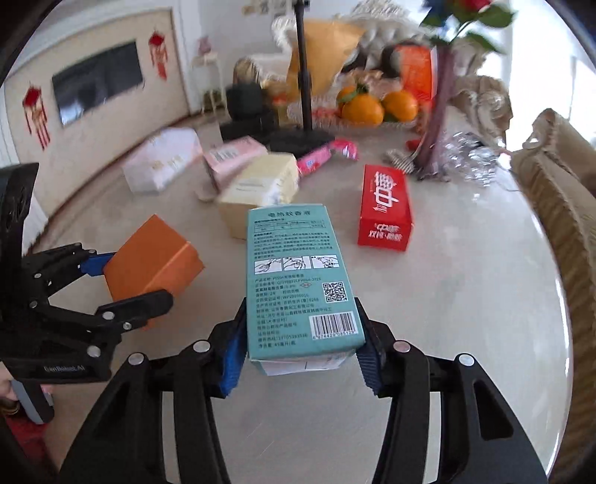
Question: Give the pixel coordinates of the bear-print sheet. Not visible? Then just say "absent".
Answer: absent

